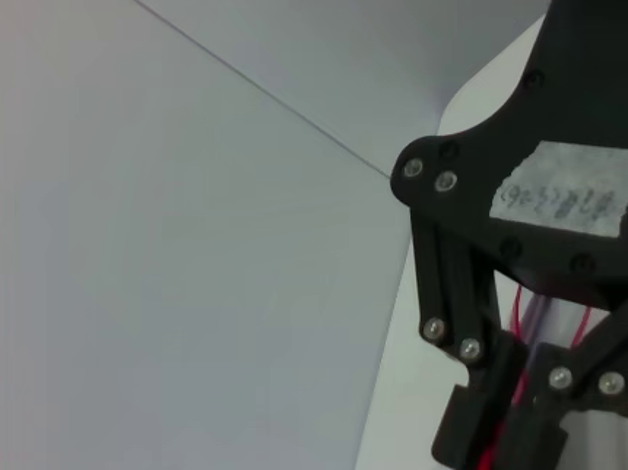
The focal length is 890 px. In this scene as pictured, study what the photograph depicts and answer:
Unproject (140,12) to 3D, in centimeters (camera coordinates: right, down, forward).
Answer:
(-12.8, -16.5, 65.7)

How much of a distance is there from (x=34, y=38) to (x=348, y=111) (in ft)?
0.880

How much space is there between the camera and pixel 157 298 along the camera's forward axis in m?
0.574

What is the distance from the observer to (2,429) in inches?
18.87

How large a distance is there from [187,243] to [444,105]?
0.312 meters

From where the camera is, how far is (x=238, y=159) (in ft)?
2.177

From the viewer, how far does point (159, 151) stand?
62.1 cm

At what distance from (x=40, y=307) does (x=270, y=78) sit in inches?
11.30

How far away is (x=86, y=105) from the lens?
598 millimetres

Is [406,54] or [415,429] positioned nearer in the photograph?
[415,429]

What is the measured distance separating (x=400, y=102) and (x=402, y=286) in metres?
0.171

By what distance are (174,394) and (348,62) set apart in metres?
0.343

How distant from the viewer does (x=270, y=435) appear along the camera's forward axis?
1.925 feet

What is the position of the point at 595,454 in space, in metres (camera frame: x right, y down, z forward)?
(0.125, 0.099, 0.410)

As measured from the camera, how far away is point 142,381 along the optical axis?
54.4cm

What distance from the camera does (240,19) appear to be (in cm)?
71.0

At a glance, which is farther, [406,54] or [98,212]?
[406,54]

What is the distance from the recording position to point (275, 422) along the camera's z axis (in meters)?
0.593

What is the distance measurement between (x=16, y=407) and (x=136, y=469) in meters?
0.080

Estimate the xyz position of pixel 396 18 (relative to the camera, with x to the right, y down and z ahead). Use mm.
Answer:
(72, -192, 801)
